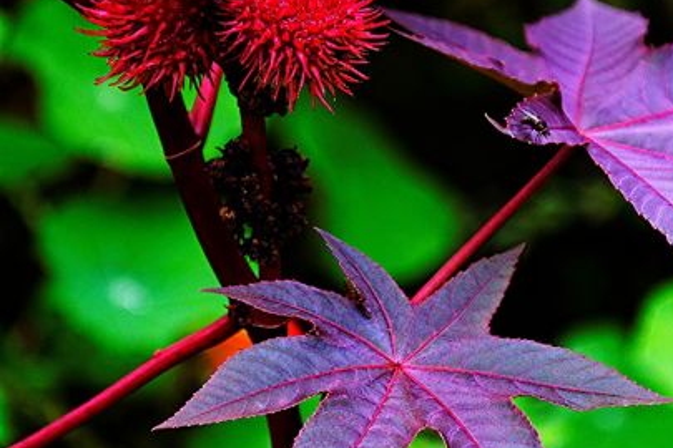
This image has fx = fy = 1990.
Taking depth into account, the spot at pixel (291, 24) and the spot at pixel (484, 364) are 8 cm apart.
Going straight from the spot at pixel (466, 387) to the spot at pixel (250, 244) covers 5 cm.
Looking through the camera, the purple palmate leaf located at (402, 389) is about 39 cm away.
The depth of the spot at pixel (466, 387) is 39 cm.
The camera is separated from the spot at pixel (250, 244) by 40 cm.
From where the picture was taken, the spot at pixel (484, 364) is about 39 cm away.
